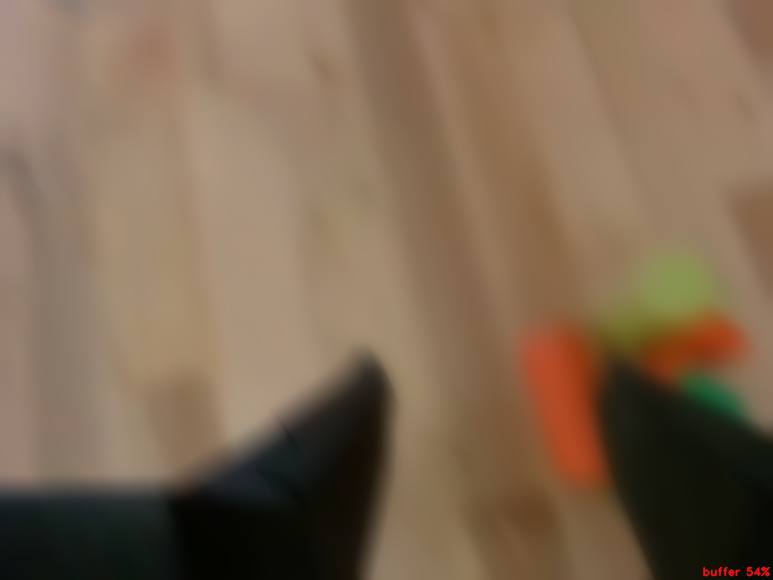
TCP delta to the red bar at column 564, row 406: Right 1.5 inches, down 2.3 inches, forward 3.4 inches.
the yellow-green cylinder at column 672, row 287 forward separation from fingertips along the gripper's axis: 3.4 inches.
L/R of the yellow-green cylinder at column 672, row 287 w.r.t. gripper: Right.
